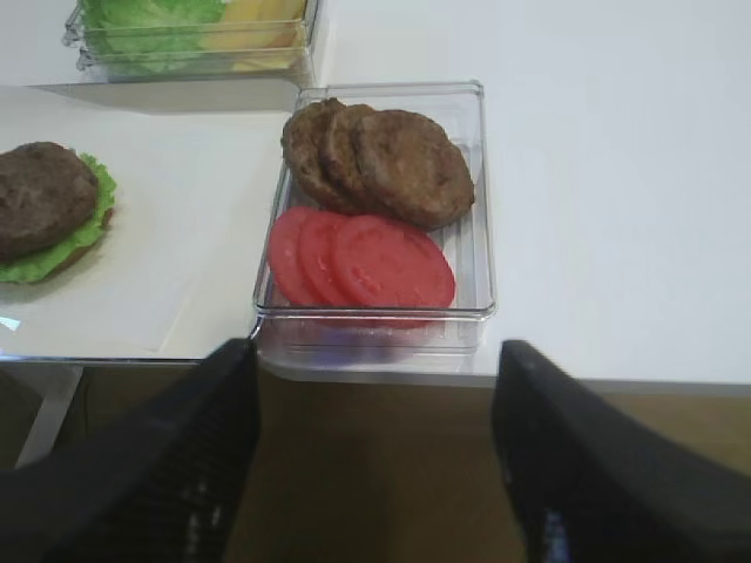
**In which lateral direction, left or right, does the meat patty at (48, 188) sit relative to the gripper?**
left

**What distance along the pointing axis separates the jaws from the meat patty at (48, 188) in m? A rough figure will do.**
0.27

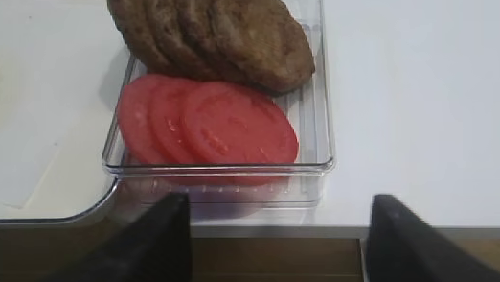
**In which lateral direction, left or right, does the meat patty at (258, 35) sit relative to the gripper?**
left

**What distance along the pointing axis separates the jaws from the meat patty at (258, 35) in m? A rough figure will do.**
0.23

